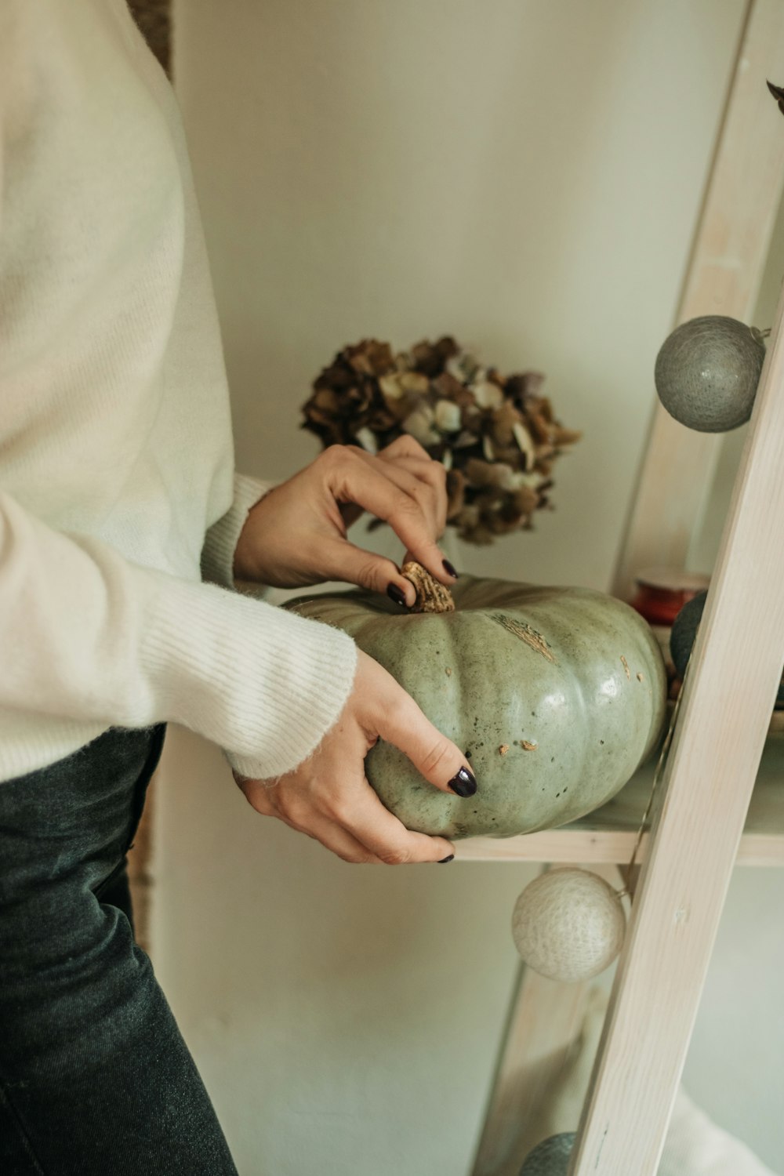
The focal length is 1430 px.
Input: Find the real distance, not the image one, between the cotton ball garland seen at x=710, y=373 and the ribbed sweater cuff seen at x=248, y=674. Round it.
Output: 33 cm
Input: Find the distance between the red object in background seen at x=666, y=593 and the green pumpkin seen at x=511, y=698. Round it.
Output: 28 cm
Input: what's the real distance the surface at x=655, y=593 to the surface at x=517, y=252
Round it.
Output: 29 cm
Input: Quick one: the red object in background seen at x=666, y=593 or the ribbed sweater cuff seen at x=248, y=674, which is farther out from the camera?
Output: the red object in background
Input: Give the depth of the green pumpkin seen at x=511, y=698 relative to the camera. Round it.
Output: 78 cm
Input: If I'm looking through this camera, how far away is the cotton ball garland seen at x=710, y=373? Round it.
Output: 85 cm
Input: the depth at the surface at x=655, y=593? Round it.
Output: 103 cm
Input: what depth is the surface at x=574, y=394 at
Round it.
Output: 113 cm
